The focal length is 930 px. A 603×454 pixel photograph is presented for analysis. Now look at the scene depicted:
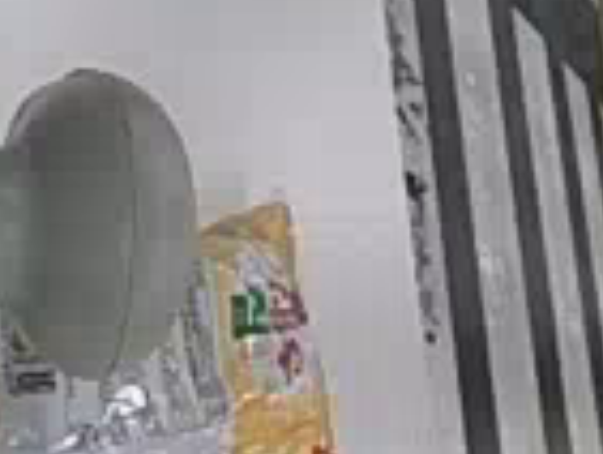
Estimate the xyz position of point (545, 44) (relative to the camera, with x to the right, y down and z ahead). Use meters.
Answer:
(1.254, -0.939, 4.808)

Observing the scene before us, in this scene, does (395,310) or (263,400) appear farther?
(395,310)

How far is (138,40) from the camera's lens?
456 mm

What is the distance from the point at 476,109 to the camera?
139.73 inches

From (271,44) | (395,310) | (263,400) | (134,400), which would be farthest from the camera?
(395,310)

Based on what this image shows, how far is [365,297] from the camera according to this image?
63.2cm

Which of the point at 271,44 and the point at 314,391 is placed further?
the point at 271,44

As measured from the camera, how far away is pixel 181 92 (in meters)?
0.481

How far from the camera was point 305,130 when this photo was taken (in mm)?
596

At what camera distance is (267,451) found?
1.227 ft

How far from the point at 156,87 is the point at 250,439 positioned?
0.616 ft

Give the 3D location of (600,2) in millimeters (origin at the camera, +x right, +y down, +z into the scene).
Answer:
(2091, -1575, 6522)

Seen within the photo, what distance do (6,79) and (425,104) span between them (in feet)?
8.980

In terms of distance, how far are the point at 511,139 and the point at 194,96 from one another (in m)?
3.538

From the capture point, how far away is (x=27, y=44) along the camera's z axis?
0.387 m

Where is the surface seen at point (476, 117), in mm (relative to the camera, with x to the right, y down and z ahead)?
(660, -413, 3527)

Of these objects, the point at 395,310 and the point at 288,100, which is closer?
the point at 288,100

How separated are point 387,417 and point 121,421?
0.351 metres

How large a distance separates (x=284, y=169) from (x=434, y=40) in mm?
2780

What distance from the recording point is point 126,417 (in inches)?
12.06

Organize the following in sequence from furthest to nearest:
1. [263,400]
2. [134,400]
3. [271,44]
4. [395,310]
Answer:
1. [395,310]
2. [271,44]
3. [263,400]
4. [134,400]

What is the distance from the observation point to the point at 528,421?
342.9 centimetres

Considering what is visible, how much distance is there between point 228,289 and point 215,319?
14 millimetres
